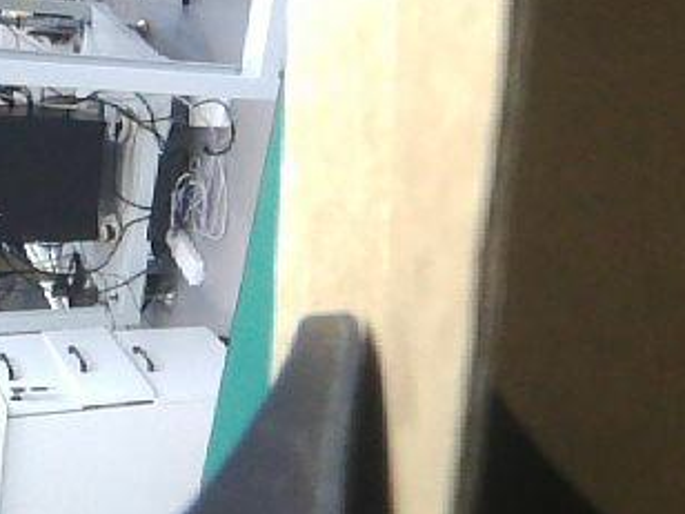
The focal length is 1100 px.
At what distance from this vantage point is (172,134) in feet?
8.201

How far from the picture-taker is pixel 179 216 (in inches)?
101.29

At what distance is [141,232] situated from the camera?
2.588 metres

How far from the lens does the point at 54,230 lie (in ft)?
8.609

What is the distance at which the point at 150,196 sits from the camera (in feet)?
8.311

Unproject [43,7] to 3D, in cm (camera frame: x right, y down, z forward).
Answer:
(-78.3, -65.1, 284.6)

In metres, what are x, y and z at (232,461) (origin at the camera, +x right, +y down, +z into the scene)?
(-0.009, 0.016, 0.090)

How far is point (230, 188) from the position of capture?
2359 mm

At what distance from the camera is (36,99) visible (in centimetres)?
255.8

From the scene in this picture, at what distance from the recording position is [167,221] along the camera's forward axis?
8.430 feet

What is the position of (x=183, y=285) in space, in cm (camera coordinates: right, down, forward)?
(-36.5, 6.4, 257.6)

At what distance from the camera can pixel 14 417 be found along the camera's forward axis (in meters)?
2.045
